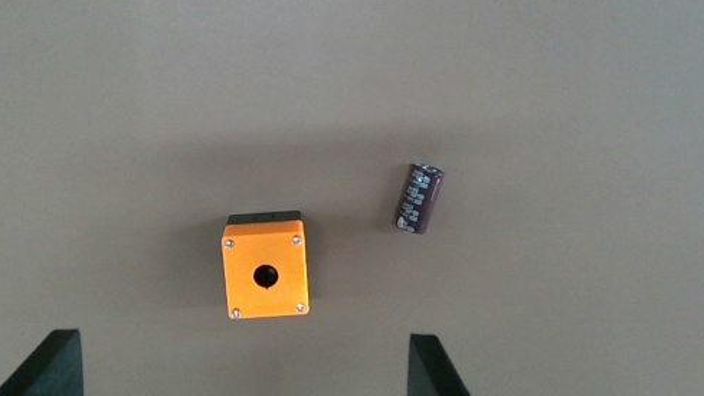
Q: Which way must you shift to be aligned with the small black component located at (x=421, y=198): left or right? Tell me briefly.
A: Right, judging by the image.
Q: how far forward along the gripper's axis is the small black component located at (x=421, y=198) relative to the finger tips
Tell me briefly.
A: Approx. 35.0 centimetres.
